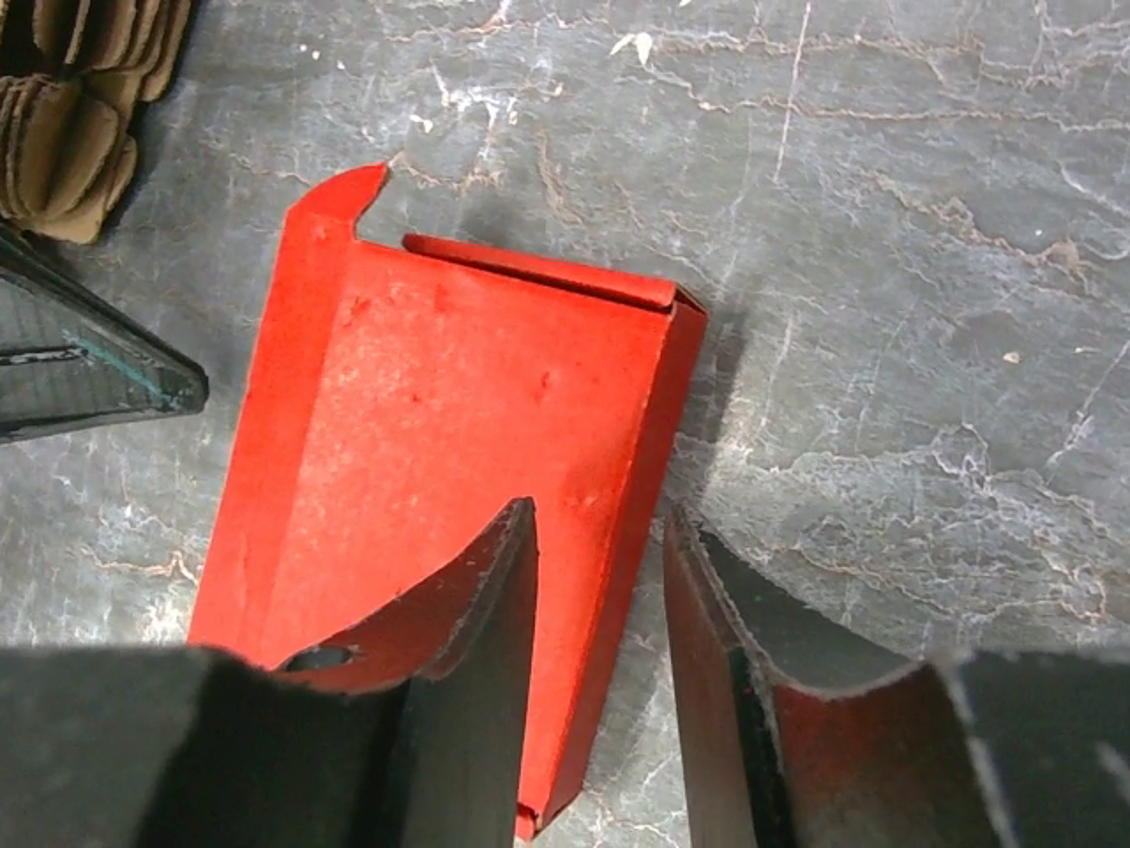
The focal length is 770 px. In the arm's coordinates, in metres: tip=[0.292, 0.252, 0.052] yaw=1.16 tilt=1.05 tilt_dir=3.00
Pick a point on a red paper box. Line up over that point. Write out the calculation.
Red paper box: pixel (472, 370)
Where the gripper would land: (639, 511)
Gap right in the image ≈ -0.041 m
Gap up in the image ≈ 0.034 m
Image right, in the arm's axes = (cos(yaw), sin(yaw)) = (cos(1.16), sin(1.16)) = (0.399, 0.917)
Image up, in the arm's axes = (-sin(yaw), cos(yaw)) = (-0.917, 0.399)
Move = gap right × image right + gap up × image up = -0.041 × (0.399, 0.917) + 0.034 × (-0.917, 0.399) = (-0.048, -0.024) m
Goal = tip + move = (0.292, 0.252) + (-0.048, -0.024) = (0.244, 0.228) m
Length of the move = √((-0.048)² + (-0.024)²) = 0.054 m
Lined up to begin with (within 0.02 m)? 0.054 ≥ 0.02, so no
